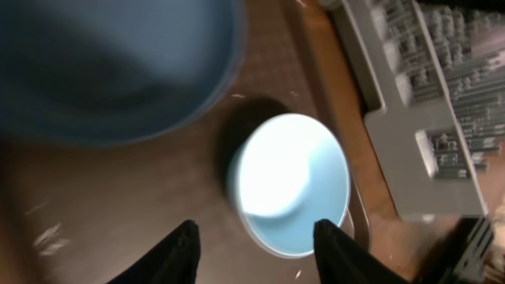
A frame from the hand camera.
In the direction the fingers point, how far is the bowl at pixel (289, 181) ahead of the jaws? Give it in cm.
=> 15.0 centimetres in the pointing direction.
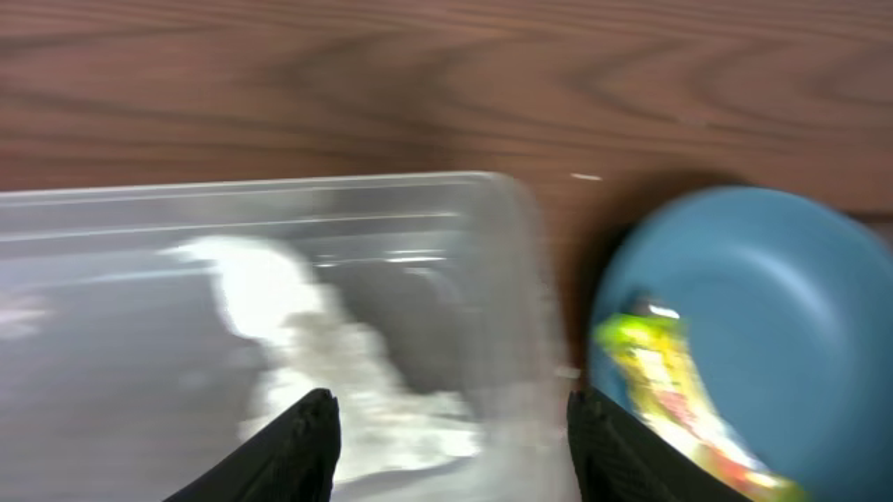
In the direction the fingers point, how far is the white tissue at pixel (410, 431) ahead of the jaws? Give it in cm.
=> 7.6 centimetres in the pointing direction.
